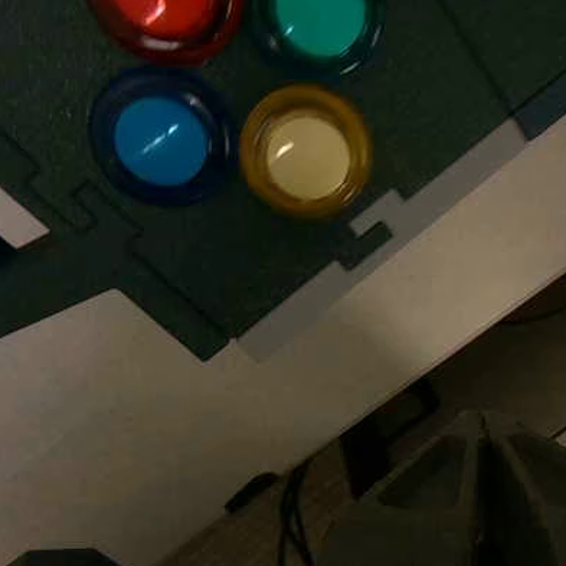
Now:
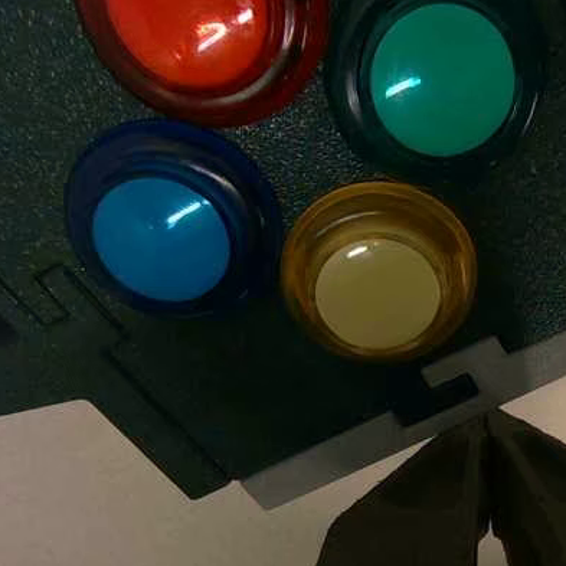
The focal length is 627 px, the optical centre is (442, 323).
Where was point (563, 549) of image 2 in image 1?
on the gripper
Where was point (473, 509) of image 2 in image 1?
on the gripper
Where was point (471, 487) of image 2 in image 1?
on the gripper
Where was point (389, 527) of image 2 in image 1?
on the gripper
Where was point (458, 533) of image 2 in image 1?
on the gripper
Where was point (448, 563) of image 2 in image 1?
on the gripper
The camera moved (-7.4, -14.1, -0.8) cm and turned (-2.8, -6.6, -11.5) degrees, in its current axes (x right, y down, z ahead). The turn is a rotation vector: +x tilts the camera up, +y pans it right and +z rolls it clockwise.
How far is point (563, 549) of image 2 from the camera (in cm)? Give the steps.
Same point in image 1: it moves with the camera, so can't triangulate
Depth ≈ 7.9 cm
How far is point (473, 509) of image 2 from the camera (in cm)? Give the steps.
Same point in image 1: it moves with the camera, so can't triangulate
Depth ≈ 8.9 cm
